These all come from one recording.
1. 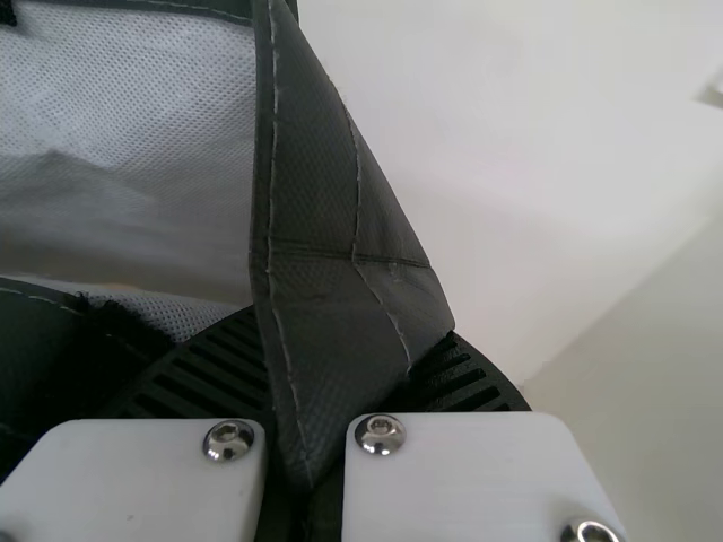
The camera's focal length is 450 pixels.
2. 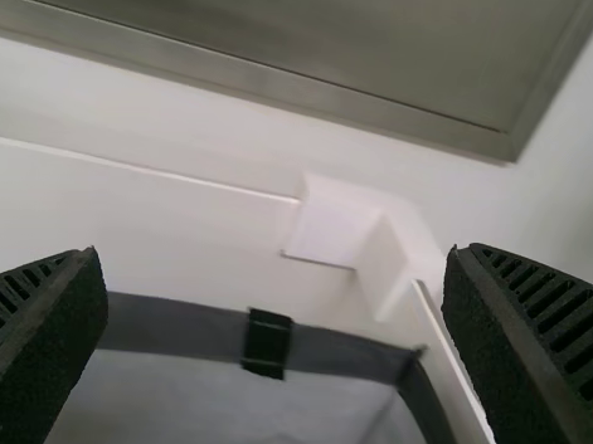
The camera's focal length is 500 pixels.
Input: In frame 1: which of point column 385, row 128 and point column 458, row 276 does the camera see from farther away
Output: Of point column 385, row 128 and point column 458, row 276, the camera is farther from point column 458, row 276.
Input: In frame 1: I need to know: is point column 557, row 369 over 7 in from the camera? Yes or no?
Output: Yes
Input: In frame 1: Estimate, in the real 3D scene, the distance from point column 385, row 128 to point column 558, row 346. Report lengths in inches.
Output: distance from point column 385, row 128 to point column 558, row 346 is roughly 11.3 in
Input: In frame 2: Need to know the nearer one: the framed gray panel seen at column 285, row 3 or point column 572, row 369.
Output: Of the framed gray panel seen at column 285, row 3 and point column 572, row 369, the lower depth value goes to point column 572, row 369.
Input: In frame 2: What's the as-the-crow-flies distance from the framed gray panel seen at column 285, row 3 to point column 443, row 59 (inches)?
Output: The 3D distance between the framed gray panel seen at column 285, row 3 and point column 443, row 59 comes to 6.7 in.
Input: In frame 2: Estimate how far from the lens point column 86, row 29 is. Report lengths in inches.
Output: The depth at point column 86, row 29 is 17.8 in.
